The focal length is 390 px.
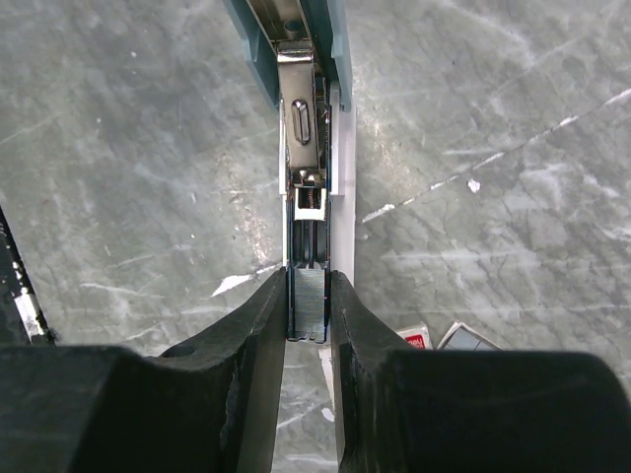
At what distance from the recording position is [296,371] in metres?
0.209

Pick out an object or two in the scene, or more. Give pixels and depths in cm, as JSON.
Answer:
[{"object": "short grey staple strip", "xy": [310, 304], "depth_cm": 14.1}, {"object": "bare metal channel", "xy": [299, 128], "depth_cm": 12.4}]

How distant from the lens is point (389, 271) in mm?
204

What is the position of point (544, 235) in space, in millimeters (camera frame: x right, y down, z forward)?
(112, 0, 195)

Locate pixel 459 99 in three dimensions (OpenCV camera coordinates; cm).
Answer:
(7.2, -7.1, 20.3)

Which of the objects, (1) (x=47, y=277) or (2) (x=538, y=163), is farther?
(1) (x=47, y=277)

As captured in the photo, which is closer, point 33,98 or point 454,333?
point 454,333

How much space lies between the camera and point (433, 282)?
201 millimetres

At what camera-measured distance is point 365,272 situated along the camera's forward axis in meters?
0.206

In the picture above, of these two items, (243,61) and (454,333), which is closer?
(454,333)

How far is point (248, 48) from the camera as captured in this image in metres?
0.118

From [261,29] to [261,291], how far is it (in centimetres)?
8.1

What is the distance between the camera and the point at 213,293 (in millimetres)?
217

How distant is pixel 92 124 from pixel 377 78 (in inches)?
6.69

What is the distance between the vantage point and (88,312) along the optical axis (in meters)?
0.227

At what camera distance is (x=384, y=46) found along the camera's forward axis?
8.23 inches

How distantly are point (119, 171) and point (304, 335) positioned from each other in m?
0.159

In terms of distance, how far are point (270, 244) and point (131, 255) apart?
0.083 metres
